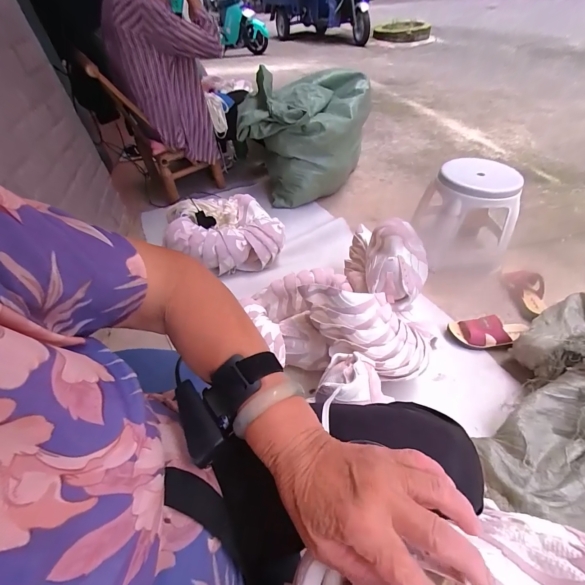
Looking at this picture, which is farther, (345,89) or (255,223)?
(345,89)

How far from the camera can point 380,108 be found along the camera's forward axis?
87.26 inches

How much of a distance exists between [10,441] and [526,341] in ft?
3.185

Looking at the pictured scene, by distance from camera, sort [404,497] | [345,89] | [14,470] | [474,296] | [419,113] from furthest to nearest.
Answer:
1. [419,113]
2. [345,89]
3. [474,296]
4. [404,497]
5. [14,470]

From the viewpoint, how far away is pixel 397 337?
2.270ft

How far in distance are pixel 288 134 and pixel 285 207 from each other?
0.308 m

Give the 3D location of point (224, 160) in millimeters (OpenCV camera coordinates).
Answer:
(-359, -695, 1626)

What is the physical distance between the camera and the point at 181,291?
11.08 inches

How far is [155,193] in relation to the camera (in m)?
1.660

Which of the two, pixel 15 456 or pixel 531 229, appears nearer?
pixel 15 456

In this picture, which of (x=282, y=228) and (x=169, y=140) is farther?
(x=169, y=140)

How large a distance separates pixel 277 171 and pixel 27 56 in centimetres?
84.7

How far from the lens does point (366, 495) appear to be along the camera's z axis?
0.195 m

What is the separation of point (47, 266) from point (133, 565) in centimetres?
18.7

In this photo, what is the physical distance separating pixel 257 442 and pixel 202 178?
5.126 ft

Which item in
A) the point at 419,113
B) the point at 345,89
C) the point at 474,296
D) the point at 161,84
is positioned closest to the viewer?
the point at 474,296

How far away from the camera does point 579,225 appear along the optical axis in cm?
134.6

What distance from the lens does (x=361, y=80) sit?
135.7cm

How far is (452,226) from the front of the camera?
3.353ft

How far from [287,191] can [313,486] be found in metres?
1.329

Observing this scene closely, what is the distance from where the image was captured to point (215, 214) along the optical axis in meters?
1.148

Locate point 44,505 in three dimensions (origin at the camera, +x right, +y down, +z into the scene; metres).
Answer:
(-0.125, 0.107, 0.156)

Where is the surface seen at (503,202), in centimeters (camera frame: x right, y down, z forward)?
(62.9, -26.8, 92.4)
